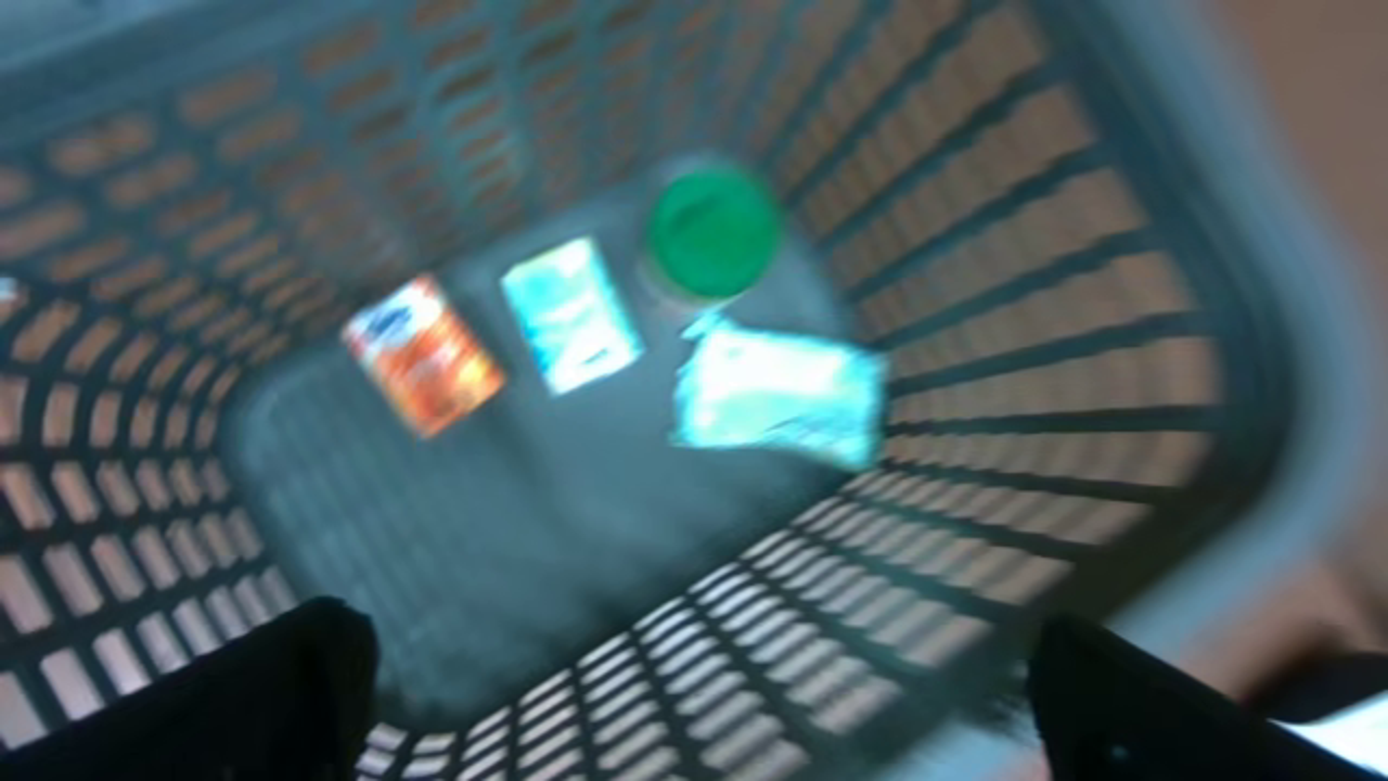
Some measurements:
I need the width of the green-lidded jar at 716,218.
Options: 70 mm | 37 mm
70 mm
What width must the gripper clear to close on the pale green packet at 777,389?
Options: 137 mm | 68 mm
68 mm
Could you work out the distance between the green-lidded jar at 716,218 and the pale green packet at 777,389?
Options: 162 mm | 111 mm | 77 mm
111 mm
How long is it, the pale green packet at 777,389?
Options: 64 mm | 122 mm
122 mm
Can you tell me which is farther away, the pale green packet at 777,389 or the green-lidded jar at 716,218?
Options: the pale green packet | the green-lidded jar
the pale green packet
